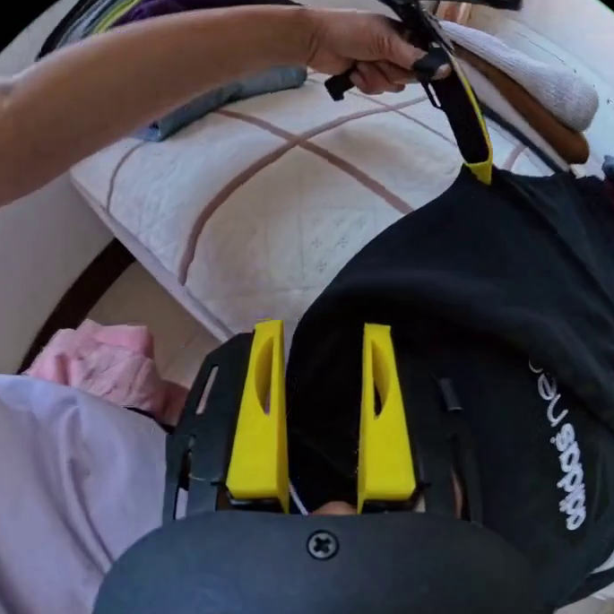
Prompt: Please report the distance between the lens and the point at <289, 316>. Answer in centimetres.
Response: 17.7 cm.

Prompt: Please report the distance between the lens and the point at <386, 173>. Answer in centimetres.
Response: 22.0 cm.

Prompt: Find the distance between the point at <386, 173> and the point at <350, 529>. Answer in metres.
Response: 0.261 m.

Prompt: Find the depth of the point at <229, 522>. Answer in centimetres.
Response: 4.1 cm.

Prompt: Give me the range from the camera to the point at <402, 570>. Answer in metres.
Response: 0.029 m.

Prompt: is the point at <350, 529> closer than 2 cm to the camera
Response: No.

